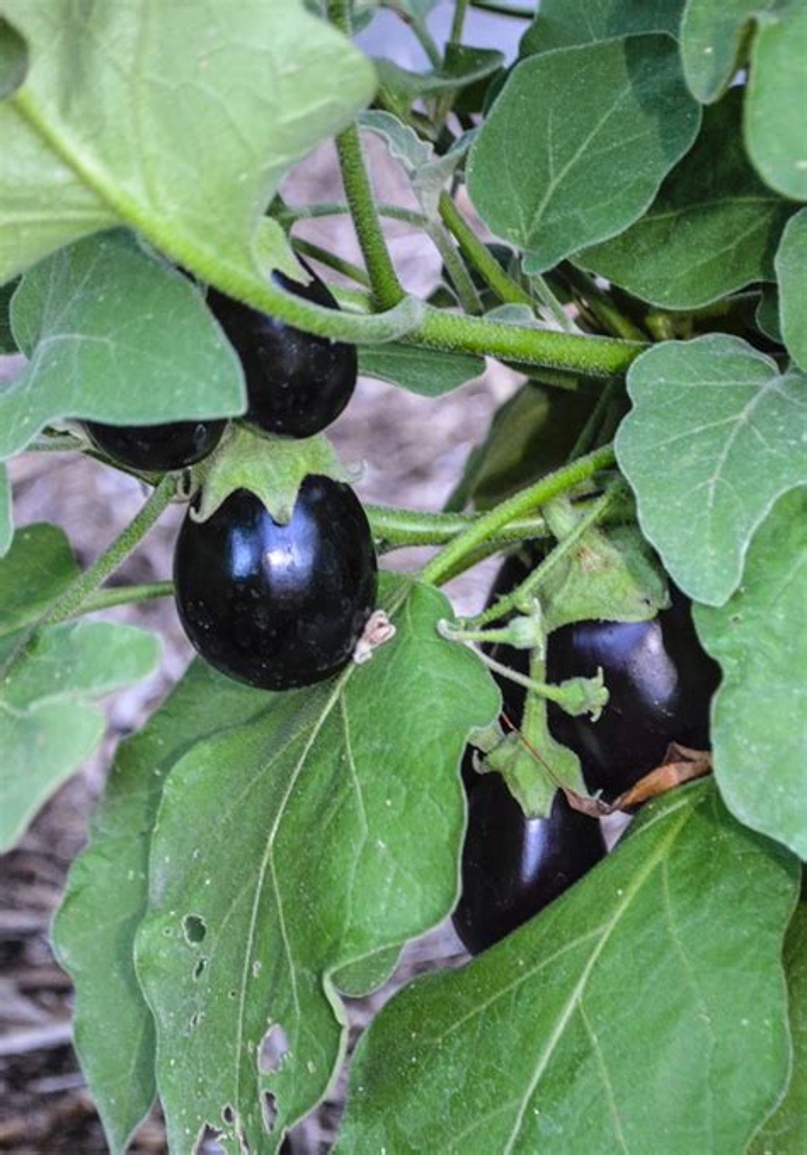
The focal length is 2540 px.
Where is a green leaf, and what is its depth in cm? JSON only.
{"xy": [581, 145], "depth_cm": 101.3}
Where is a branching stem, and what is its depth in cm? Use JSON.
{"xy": [515, 511], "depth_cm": 98.7}
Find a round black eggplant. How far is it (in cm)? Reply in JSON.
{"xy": [278, 586], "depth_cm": 93.0}
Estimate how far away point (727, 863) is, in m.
0.978
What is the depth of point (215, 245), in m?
0.805
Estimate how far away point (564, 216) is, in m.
1.010
